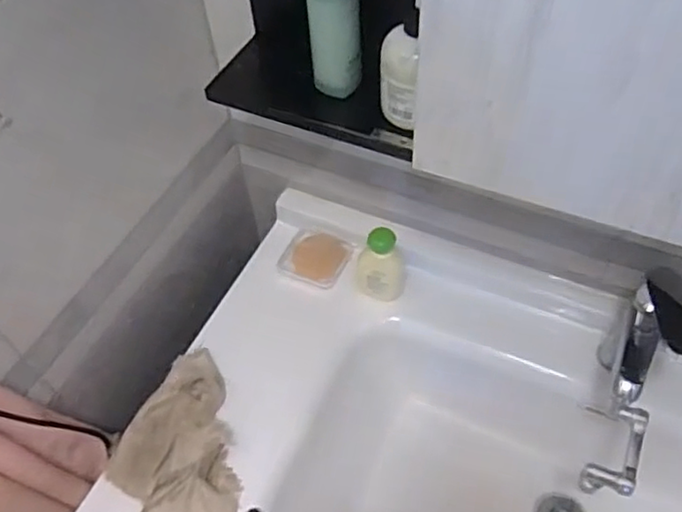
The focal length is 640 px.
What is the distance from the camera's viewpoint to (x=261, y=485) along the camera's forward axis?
0.736 metres

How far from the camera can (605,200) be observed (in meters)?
0.519

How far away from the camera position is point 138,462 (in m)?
0.729

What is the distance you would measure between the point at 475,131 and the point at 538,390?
454 millimetres

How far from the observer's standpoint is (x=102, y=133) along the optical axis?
2.252 ft

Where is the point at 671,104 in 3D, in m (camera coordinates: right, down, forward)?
(0.230, -0.105, 0.434)

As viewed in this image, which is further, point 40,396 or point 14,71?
point 40,396

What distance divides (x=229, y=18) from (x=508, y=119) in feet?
1.373

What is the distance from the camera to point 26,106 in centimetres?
58.0

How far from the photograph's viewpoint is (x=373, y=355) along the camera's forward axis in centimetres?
85.0

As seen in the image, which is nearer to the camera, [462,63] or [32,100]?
[462,63]

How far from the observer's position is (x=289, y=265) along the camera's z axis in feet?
2.960

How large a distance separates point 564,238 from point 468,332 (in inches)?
7.06

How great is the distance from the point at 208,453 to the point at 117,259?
24.6cm

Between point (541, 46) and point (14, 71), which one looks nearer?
point (541, 46)

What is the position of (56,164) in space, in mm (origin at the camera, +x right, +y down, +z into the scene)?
(-272, -87, 640)

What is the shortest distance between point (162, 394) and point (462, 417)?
39.0 centimetres

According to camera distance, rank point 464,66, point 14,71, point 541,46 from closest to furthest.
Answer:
point 541,46 → point 464,66 → point 14,71

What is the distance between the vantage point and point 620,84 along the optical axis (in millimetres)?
442

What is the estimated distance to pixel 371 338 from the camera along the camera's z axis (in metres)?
0.851

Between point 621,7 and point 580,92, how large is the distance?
6.9cm

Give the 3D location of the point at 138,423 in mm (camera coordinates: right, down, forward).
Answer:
(-230, 192, 752)

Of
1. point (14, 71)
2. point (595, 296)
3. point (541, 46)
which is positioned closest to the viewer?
point (541, 46)
